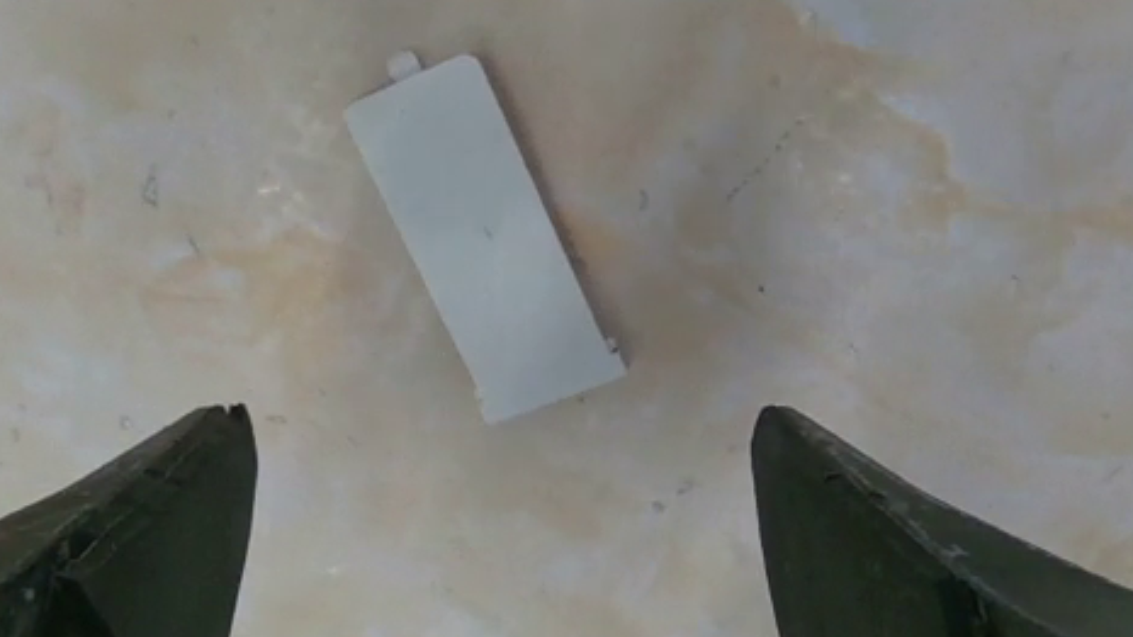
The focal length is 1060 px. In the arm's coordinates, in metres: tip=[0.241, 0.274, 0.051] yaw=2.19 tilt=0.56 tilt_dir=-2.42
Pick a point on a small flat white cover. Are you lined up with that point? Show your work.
Small flat white cover: pixel (487, 232)
Spot straight below the gripper: (511, 334)
Error right in the picture ≈ -0.004 m
Error up in the picture ≈ 0.019 m
Picture right, in the arm's axes = (cos(yaw), sin(yaw)) = (cos(2.19), sin(2.19)) = (-0.580, 0.814)
Picture up, in the arm's axes = (-sin(yaw), cos(yaw)) = (-0.814, -0.580)
Move = error right × picture right + error up × picture up = -0.004 × (-0.580, 0.814) + 0.019 × (-0.814, -0.580) = (-0.013, -0.014) m
Goal = tip + move = (0.241, 0.274) + (-0.013, -0.014) = (0.228, 0.260) m
Distance to move = √((-0.013)² + (-0.014)²) = 0.019 m
Lined up (within 0.02 m)? 0.019 < 0.02, so yes
